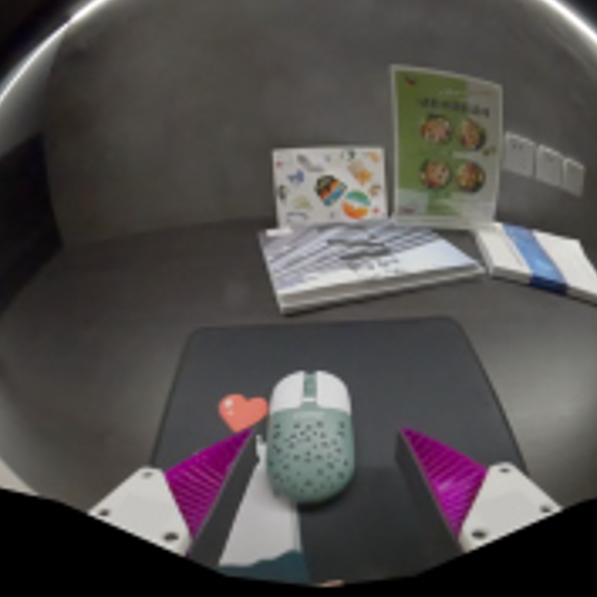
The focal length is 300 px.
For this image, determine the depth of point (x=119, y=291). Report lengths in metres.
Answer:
Somewhere near 0.410 m.
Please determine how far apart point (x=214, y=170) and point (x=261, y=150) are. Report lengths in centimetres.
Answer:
Straight line: 10.7 cm.
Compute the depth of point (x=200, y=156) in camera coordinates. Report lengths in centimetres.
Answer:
Around 53.8 cm.
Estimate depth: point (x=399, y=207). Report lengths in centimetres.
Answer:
49.9 cm from the camera.
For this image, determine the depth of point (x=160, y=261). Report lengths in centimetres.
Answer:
It's about 48.3 cm away.
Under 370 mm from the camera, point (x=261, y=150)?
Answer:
no
